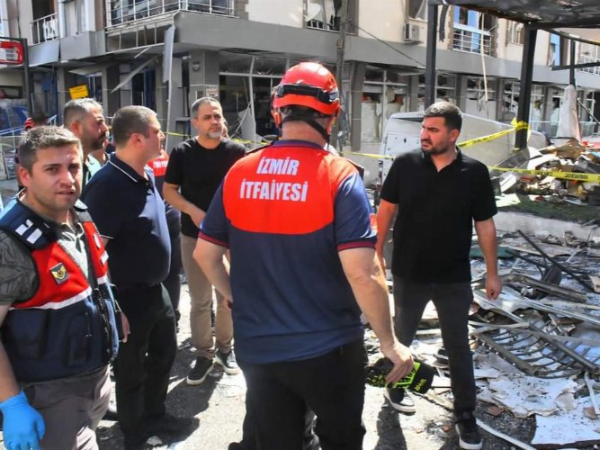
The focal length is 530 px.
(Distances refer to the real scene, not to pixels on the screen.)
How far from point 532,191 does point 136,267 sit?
29.0ft

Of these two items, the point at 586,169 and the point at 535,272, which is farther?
the point at 586,169

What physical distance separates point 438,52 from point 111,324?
20495mm

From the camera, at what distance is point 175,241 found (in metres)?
4.56

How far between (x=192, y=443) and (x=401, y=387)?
53.0 inches

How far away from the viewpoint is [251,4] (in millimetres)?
15397

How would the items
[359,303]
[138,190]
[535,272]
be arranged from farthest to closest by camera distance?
1. [535,272]
2. [138,190]
3. [359,303]

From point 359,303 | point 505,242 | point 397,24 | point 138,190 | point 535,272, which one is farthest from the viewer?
point 397,24

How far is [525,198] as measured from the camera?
382 inches

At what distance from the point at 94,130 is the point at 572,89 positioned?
421 inches

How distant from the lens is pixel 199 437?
3.41 metres

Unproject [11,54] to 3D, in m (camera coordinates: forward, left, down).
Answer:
(20.61, 10.97, -6.48)

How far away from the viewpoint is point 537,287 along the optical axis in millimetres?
5422

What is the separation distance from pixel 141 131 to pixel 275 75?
14.9 metres

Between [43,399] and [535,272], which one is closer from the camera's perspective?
[43,399]

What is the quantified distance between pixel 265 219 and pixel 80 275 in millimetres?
785

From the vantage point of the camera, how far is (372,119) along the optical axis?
20056 mm

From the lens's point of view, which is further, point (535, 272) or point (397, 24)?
point (397, 24)

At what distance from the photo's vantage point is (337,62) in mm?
17269

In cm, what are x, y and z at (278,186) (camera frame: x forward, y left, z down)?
(201, 8, -14)

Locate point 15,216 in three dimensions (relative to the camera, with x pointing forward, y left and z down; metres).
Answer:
(2.01, 1.05, -0.03)

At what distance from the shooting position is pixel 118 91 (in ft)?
63.2

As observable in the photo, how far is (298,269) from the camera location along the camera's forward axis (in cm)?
202
